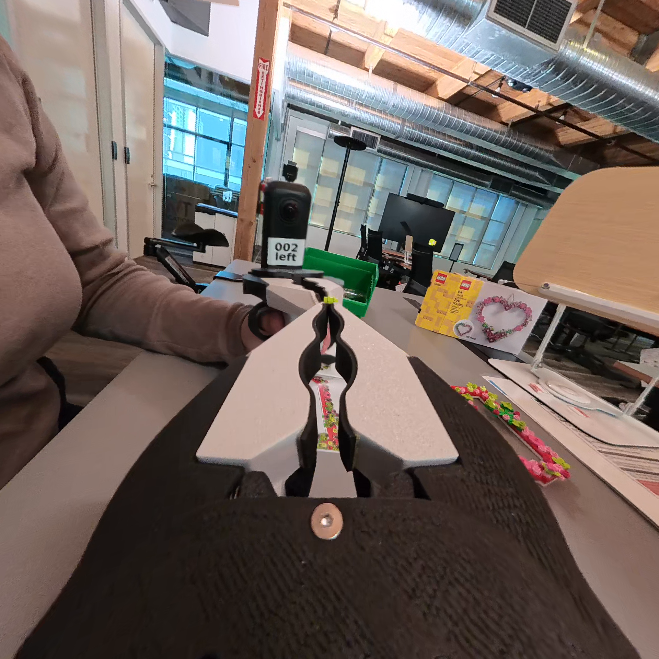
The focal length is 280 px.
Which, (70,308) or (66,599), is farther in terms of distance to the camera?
(70,308)

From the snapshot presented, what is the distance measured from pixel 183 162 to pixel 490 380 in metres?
5.79

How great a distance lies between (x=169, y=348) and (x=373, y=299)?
0.61m

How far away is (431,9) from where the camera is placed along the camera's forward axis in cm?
209.0

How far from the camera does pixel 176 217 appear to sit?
4544mm

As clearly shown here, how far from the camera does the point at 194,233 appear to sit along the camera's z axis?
1.991ft

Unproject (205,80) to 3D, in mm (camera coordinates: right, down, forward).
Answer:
(-1779, -3565, 3964)

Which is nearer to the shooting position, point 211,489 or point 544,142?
point 211,489

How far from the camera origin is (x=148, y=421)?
0.23m

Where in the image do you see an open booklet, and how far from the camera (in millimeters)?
(570, 428), 381 millimeters

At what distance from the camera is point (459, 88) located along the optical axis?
4.00 m

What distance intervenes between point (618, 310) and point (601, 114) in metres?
3.94

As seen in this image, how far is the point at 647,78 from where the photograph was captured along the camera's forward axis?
2451 millimetres

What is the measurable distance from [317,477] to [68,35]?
3.44m

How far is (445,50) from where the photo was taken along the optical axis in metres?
3.57

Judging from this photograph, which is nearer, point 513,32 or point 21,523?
point 21,523

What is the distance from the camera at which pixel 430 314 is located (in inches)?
25.63

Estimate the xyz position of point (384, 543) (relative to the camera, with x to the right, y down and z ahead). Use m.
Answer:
(0.009, 0.037, 0.047)
